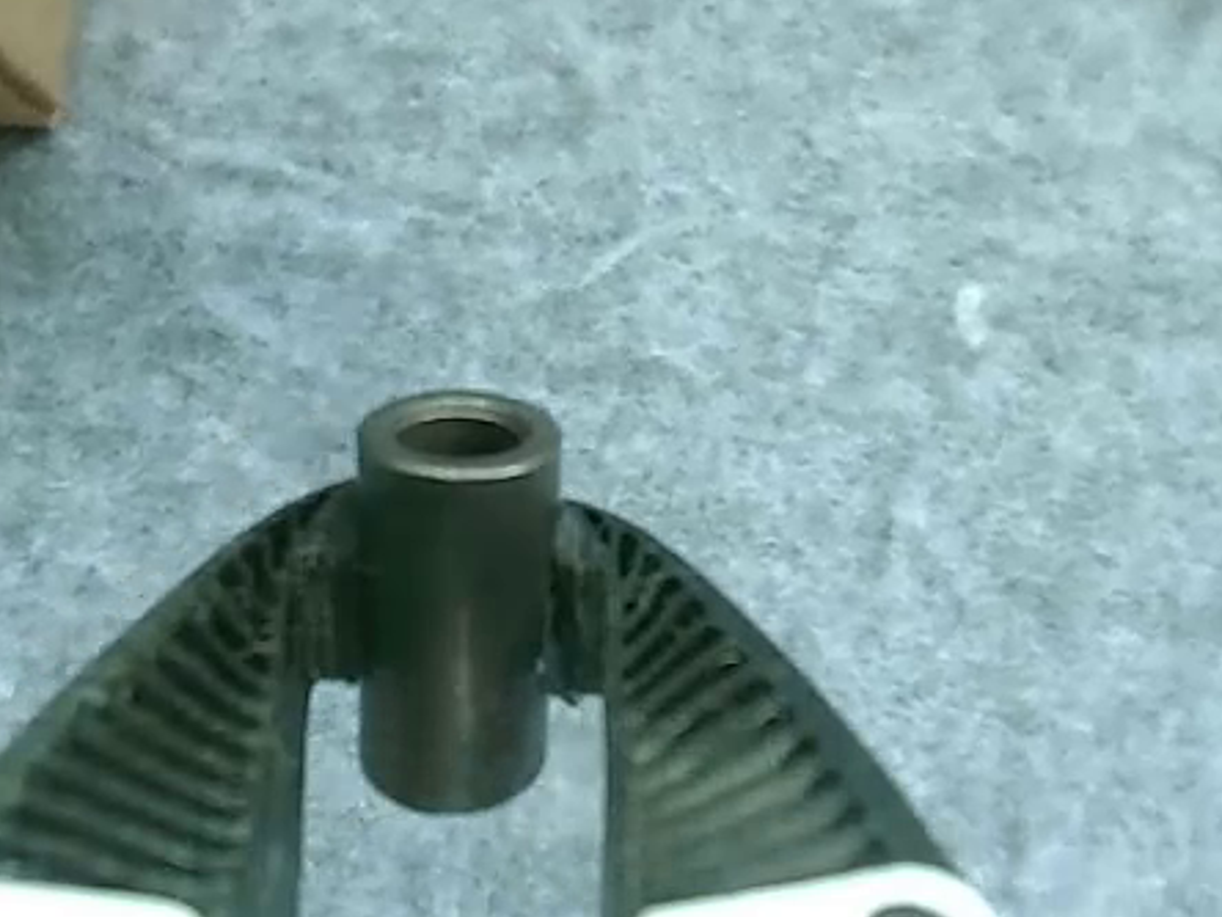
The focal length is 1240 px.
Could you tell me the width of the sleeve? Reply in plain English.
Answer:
1.6 cm, roughly.
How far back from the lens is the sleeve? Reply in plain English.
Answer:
The depth is 10.4 cm.
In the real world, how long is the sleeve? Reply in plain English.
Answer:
Somewhere around 3.8 cm.
